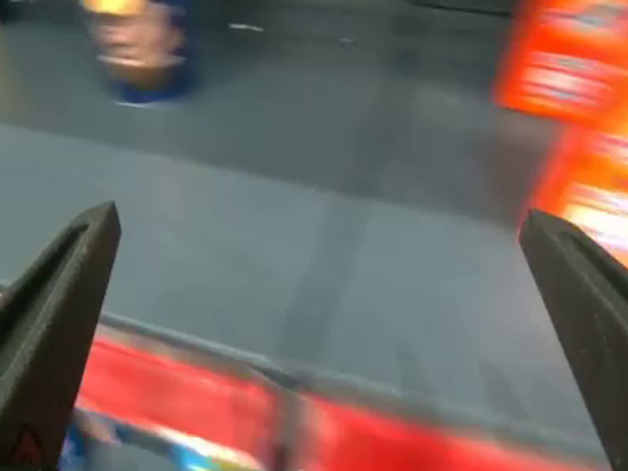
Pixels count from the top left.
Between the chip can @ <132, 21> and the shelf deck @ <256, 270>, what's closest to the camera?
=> the shelf deck
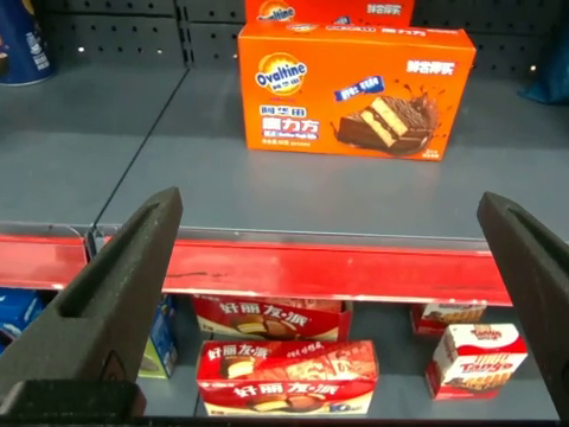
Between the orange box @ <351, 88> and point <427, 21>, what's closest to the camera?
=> the orange box @ <351, 88>
